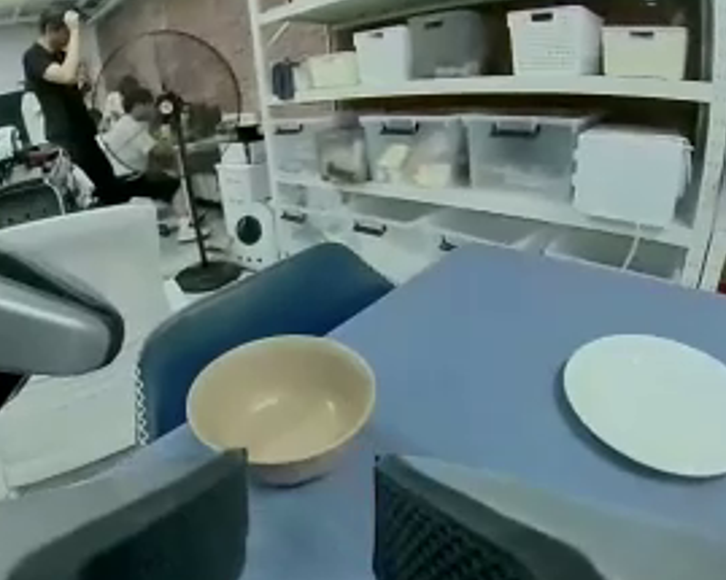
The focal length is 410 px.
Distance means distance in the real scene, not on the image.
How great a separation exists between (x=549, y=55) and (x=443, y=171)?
563mm

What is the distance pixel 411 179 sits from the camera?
5.406 feet

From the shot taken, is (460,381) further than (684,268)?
No

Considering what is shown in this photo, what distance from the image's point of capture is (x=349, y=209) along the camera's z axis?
6.124 feet

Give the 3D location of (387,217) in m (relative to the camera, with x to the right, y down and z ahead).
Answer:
(0.109, -0.317, 1.771)

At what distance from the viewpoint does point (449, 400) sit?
299 millimetres

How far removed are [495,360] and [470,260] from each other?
211mm

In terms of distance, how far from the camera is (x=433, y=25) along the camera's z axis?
1308mm

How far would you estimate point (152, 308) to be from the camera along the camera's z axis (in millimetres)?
705

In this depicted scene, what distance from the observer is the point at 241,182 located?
8.167 ft

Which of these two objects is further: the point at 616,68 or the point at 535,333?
the point at 616,68

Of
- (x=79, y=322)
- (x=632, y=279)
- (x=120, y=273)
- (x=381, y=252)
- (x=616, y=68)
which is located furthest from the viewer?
(x=381, y=252)

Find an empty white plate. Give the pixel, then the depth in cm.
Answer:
(665, 403), 26.5 cm

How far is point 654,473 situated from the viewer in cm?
22.0

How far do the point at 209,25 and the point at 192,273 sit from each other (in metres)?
2.253

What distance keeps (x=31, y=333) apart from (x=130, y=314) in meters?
0.634

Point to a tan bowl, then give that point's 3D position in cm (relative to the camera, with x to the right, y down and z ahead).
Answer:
(282, 403), at (-5.7, 8.2, 28.4)

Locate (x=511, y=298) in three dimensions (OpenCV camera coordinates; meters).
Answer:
(0.157, 0.009, 0.428)

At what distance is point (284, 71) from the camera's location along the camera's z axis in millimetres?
1779
